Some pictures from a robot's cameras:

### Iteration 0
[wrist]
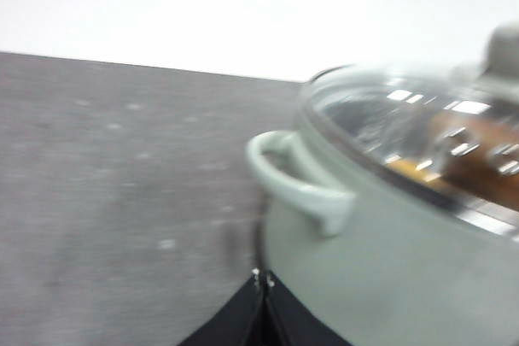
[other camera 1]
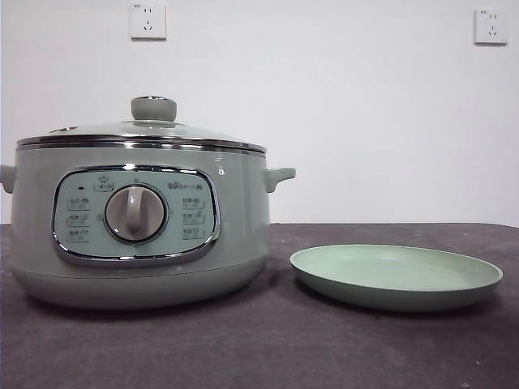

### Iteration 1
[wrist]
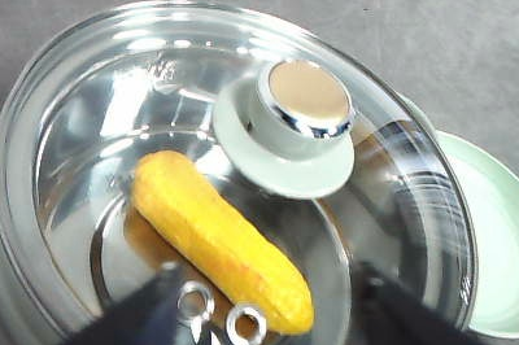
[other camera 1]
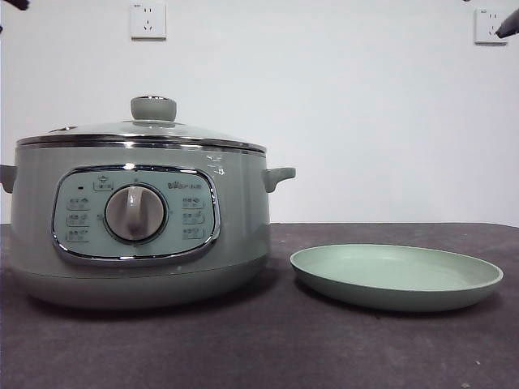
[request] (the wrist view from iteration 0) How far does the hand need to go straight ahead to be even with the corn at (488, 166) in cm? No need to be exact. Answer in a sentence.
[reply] In the gripper's forward direction, the gap from the tips to the corn at (488, 166) measures 6 cm.
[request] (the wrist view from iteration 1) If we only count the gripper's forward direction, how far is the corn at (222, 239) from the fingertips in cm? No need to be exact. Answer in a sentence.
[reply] Moving straight along its axis, the tool tip reaches the level of the corn at (222, 239) after 18 cm.
